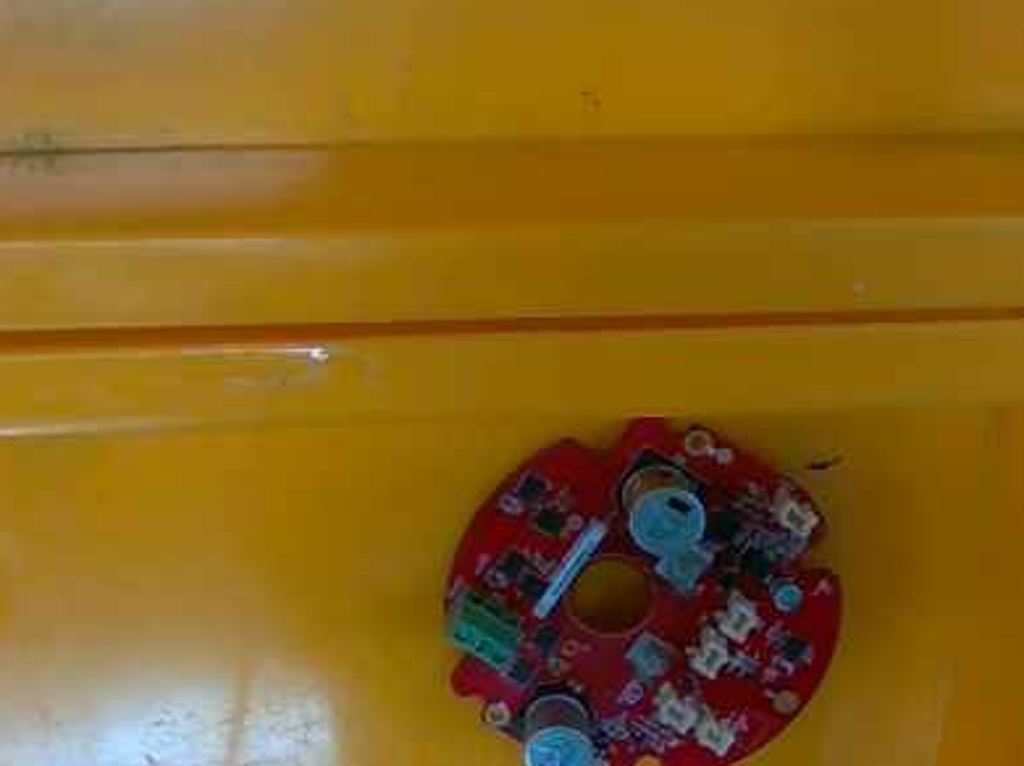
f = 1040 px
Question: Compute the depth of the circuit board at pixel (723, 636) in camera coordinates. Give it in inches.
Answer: Somewhere near 9.5 in.

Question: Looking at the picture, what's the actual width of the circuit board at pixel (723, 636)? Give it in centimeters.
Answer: Close to 9.2 cm.

